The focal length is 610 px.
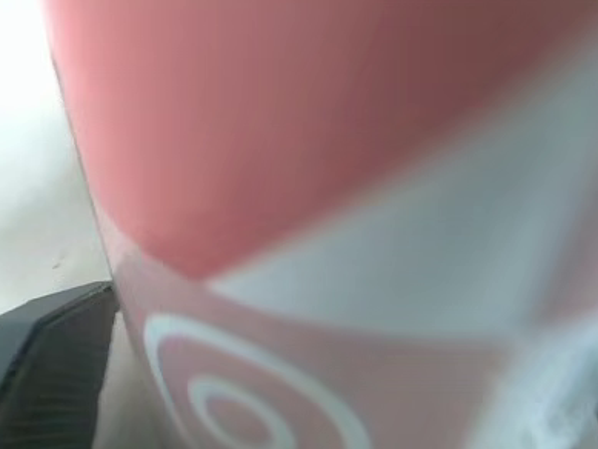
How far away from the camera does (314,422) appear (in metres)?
0.059

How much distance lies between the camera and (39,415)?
0.209ft

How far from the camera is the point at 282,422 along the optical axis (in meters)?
0.061

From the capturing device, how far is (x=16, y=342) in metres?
0.064

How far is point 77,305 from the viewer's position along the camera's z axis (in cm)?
7.1

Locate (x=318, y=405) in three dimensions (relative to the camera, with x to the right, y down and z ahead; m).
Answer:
(0.002, 0.018, 0.058)

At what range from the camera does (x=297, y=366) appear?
0.057m

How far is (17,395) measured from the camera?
0.060m

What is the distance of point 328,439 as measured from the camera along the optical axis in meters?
0.060

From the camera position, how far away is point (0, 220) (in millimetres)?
124
